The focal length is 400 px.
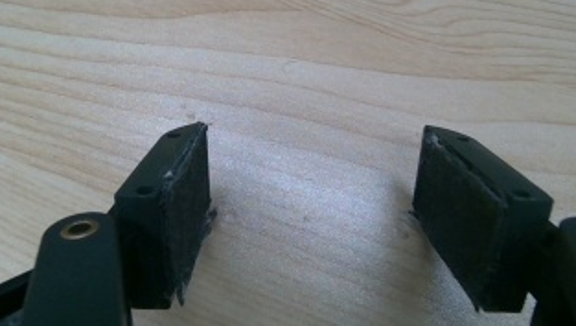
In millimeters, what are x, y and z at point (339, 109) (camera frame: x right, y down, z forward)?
(16, -17, 123)

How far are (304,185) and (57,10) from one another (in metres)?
0.110

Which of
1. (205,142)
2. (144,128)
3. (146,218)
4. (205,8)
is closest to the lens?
(146,218)

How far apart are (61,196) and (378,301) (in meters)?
0.087

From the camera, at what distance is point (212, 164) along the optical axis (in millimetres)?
114

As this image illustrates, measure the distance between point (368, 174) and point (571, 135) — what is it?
65 mm

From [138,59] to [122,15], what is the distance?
2.2 centimetres

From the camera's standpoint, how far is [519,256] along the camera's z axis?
0.068 m

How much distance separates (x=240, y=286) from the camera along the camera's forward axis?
9.9cm

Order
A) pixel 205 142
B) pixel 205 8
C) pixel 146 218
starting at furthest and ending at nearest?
1. pixel 205 8
2. pixel 205 142
3. pixel 146 218

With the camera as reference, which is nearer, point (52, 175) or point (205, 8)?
point (52, 175)

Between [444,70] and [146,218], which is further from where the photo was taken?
[444,70]

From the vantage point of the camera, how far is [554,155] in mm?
118

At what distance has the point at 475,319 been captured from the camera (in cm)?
9.8

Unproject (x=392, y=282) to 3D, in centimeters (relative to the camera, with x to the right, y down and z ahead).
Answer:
(2.6, 2.9, 10.1)

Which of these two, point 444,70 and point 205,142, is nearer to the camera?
point 205,142

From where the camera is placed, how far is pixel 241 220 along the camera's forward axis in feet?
0.350

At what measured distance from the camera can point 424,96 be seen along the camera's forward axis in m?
0.126

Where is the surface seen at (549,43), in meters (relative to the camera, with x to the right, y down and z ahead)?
(0.091, -0.042, 0.138)

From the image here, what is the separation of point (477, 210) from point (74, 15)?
14.1cm

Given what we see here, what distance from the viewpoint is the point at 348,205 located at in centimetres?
10.9

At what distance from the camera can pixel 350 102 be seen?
124mm
